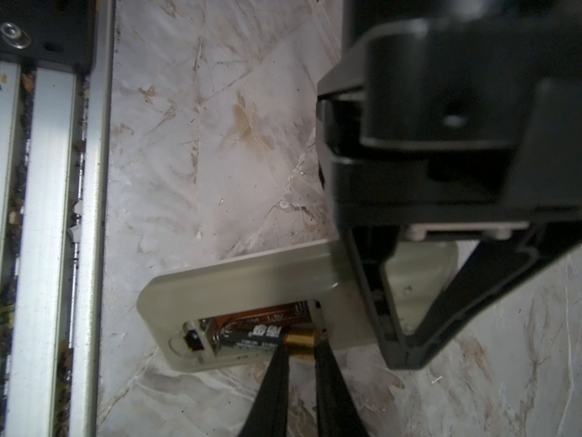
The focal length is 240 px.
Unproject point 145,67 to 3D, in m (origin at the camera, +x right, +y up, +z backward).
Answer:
(-0.118, 0.116, -0.205)

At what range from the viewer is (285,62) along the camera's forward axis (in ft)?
0.82

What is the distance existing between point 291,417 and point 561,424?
0.43 m

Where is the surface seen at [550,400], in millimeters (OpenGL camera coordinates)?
(372, -242, -335)

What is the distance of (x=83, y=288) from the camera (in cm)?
17.5

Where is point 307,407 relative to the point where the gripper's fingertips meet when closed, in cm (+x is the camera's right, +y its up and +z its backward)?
(1.1, -10.4, -11.9)

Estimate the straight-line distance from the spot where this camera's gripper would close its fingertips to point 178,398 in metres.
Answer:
0.14

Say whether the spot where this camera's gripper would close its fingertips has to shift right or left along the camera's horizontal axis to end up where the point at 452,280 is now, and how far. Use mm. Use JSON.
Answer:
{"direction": "right", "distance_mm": 53}

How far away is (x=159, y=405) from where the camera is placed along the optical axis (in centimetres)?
17.9

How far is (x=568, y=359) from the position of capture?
0.36m

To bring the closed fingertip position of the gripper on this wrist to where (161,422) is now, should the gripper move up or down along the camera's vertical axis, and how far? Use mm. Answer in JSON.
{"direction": "down", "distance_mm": 85}

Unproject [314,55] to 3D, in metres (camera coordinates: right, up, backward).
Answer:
(0.027, 0.167, -0.265)

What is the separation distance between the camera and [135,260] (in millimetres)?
186

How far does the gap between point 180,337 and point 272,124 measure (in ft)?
0.61

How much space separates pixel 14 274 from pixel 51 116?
10.2 centimetres

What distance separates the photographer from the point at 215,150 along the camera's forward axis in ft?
0.71

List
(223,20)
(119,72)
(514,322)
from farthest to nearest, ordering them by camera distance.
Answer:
1. (514,322)
2. (223,20)
3. (119,72)

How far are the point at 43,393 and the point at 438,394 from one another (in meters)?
0.34

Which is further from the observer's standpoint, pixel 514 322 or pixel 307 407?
pixel 514 322

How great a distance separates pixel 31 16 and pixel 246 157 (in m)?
0.17

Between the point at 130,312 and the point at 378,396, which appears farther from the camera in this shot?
the point at 378,396

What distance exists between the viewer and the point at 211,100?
220 millimetres

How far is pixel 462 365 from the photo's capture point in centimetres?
28.3

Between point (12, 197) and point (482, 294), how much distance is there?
0.26 m

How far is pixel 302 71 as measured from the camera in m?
0.26

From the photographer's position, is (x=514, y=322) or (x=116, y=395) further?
(x=514, y=322)

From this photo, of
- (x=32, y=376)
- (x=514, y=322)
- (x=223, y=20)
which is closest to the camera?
(x=32, y=376)
